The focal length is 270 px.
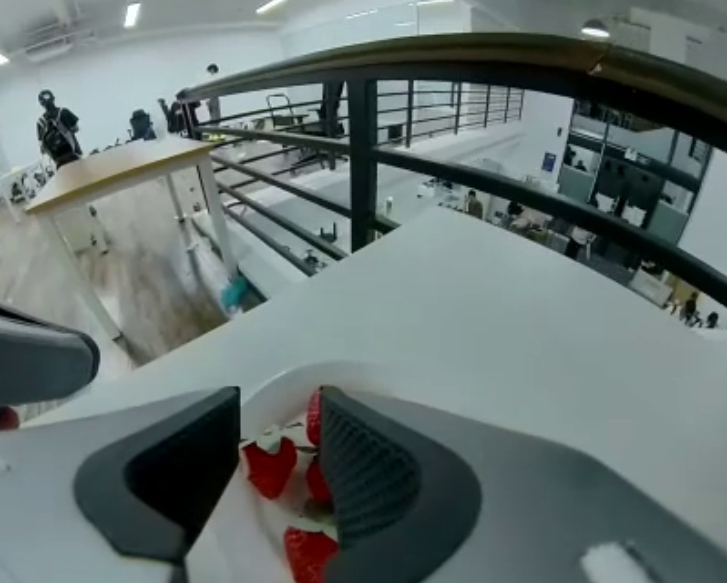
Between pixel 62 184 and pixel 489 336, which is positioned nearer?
pixel 489 336

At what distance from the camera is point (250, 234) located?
5.267 ft

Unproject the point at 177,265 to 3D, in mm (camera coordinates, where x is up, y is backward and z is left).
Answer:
(151, -1508, 1191)

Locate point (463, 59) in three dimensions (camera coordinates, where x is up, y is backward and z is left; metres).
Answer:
(0.344, -0.347, -0.178)

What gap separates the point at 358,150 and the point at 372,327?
1.707 ft

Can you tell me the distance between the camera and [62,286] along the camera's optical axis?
122.9 cm

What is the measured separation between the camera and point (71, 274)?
2.369 feet

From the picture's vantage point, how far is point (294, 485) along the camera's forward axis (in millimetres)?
134

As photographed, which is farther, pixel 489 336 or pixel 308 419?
pixel 489 336

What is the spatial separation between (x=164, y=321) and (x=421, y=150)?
336.1 centimetres

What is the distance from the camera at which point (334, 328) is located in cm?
23.3

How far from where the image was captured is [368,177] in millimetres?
647

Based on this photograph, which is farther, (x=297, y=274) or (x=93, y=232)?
(x=93, y=232)

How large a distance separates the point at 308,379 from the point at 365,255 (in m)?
0.17

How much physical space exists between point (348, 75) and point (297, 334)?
559 millimetres

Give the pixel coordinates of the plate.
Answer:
(246, 560)

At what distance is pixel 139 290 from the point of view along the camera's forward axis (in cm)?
130.1

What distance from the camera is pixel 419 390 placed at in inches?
7.69
